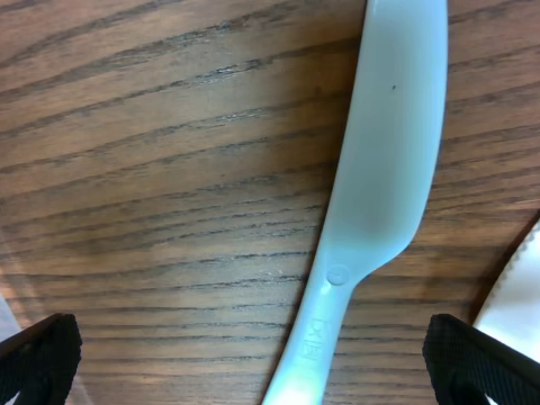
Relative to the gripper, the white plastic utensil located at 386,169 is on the right.
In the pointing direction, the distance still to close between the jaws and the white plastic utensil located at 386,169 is 1.1 cm.
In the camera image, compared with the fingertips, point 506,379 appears lower.
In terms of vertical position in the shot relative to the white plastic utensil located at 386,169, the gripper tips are further down.
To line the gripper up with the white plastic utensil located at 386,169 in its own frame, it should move 3.4 cm right and 4.2 cm up.
